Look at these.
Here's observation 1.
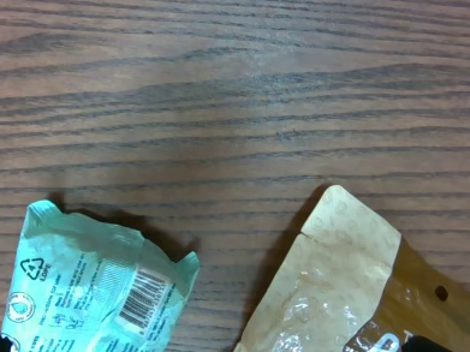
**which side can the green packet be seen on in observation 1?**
Left.

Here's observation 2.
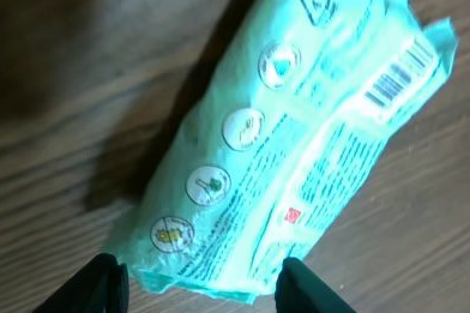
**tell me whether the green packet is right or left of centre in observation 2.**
Right.

